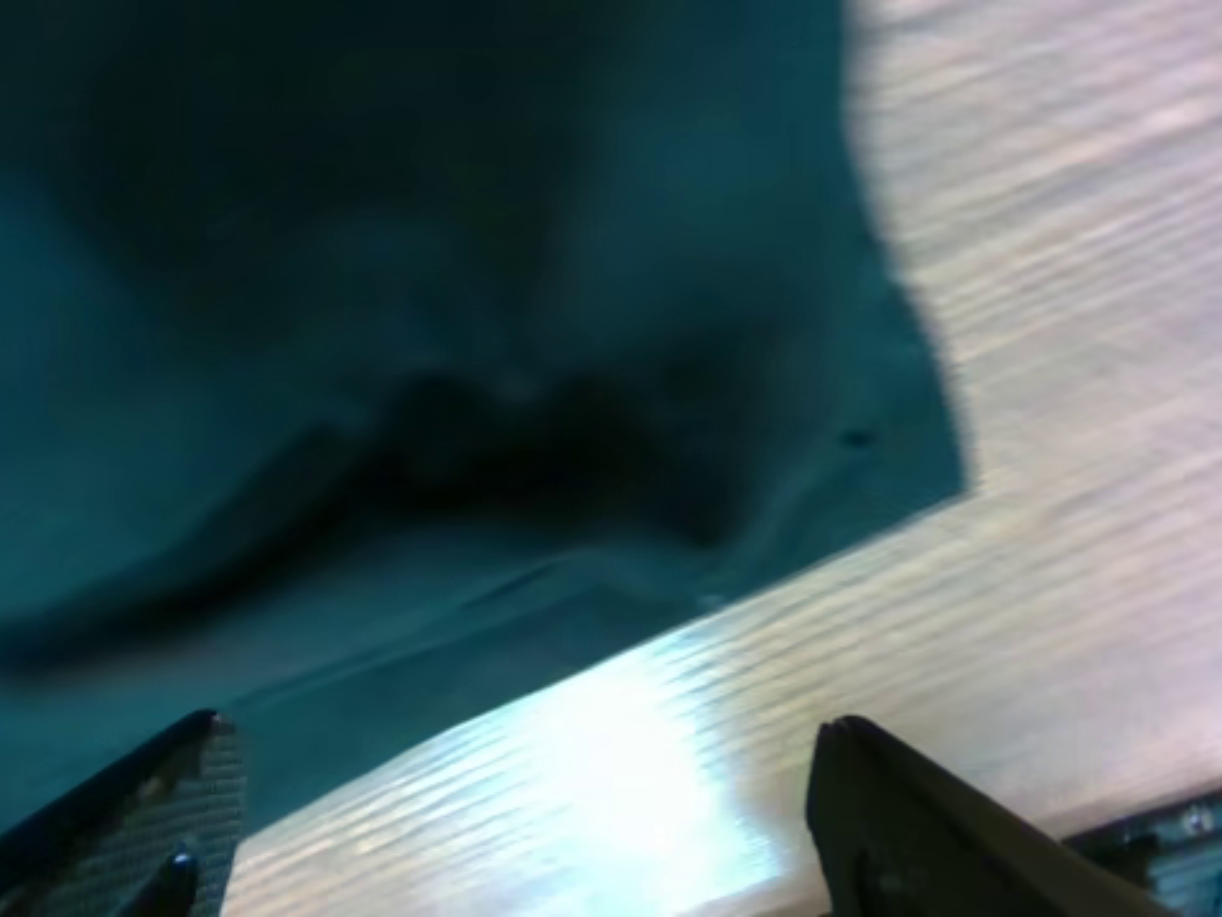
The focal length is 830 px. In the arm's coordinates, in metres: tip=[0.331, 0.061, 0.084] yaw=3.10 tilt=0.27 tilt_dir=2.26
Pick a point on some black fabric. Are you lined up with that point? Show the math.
Black fabric: pixel (337, 357)
Spot straight below the gripper: (445, 371)
Gap right in the image ≈ -0.021 m
Gap up in the image ≈ 0.005 m
Image right, in the arm's axes = (cos(yaw), sin(yaw)) = (cos(3.10), sin(3.10)) = (-0.999, 0.042)
Image up, in the arm's axes = (-sin(yaw), cos(yaw)) = (-0.042, -0.999)
Move = gap right × image right + gap up × image up = -0.021 × (-0.999, 0.042) + 0.005 × (-0.042, -0.999) = (0.021, -0.006) m
Goal = tip + move = (0.331, 0.061) + (0.021, -0.006) = (0.352, 0.055) m
Length of the move = √(0.021² + (-0.006)²) = 0.022 m
Lined up (within 0.02 m)? 0.022 ≥ 0.02, so no
